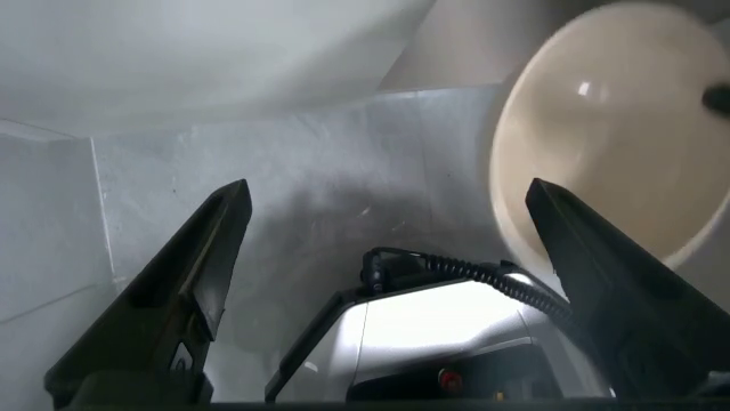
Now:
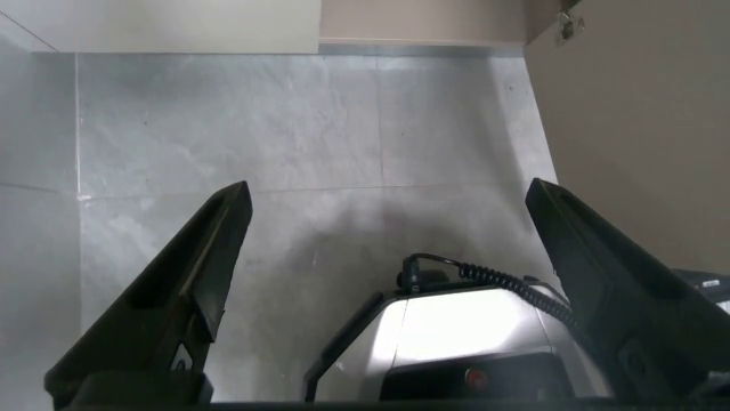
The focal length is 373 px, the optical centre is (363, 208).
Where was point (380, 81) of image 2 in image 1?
[423, 119]
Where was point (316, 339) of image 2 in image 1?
hidden
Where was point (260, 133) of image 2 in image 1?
[299, 188]
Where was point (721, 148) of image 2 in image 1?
out of view
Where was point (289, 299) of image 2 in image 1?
hidden
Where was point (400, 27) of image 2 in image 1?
[454, 72]
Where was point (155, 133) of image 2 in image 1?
[186, 200]
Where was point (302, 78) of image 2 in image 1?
[339, 123]
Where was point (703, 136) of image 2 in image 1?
out of view
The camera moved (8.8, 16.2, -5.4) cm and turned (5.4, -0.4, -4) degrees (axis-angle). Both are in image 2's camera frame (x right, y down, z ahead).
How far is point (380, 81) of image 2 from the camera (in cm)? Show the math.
Match in image 1: (423, 119)
Lens distortion: small
Without the rotation = (423, 119) rotated by (-5.4, 0.4, 4) degrees = (429, 160)
Disparity in y = 160 - 81 = 79 px
Pixels from centre = 160 - 208 = -48 px
Depth = (focal length * move down - pixels from centre * move ahead) / disparity = (373 * 16.2 - (-48) * (-5.4)) / 79 = (6042.6 - 259.2) / 79 = 5783.4 / 79 = 73.2 cm
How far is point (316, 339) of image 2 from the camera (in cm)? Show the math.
Match in image 1: hidden, so can't triangulate
Depth ≈ 72.9 cm
